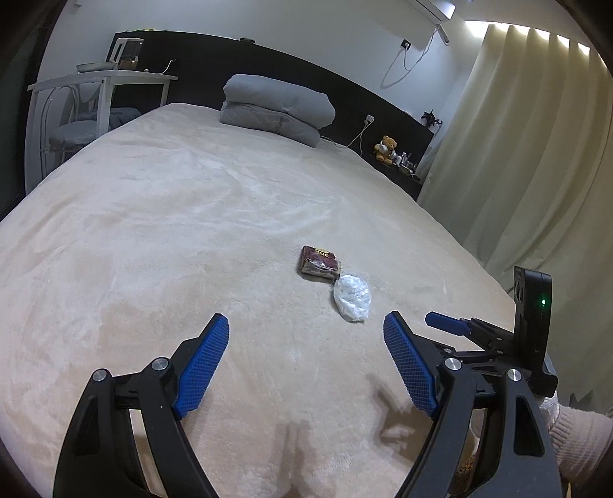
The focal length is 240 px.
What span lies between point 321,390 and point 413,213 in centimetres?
86.2

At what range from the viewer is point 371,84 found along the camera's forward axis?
1.60 metres

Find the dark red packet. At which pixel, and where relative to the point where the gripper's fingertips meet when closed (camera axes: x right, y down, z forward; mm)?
(320, 262), offset (17, -25, 192)

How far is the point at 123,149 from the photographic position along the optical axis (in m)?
0.43

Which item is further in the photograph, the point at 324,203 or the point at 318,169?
the point at 318,169

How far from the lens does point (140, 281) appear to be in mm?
199

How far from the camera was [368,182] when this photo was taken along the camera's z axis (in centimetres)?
102.8

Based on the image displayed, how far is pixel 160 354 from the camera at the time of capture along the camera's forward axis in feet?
0.51

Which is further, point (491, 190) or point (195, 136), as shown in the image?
point (491, 190)

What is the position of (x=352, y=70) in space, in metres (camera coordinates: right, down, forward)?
(0.365, -1.523, 1.478)

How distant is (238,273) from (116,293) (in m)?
0.15

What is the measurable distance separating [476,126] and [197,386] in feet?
7.32

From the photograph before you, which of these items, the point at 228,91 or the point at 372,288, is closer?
the point at 372,288

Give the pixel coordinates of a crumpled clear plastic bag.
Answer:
(351, 298)

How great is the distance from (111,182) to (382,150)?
203.9cm

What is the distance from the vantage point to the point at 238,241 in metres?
0.32

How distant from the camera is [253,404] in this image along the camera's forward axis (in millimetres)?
160

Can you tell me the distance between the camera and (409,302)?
1.221 feet

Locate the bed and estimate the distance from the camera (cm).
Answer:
(153, 230), 26.8 cm

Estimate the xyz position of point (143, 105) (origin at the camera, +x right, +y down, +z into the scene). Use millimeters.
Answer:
(-1203, -1097, 1145)
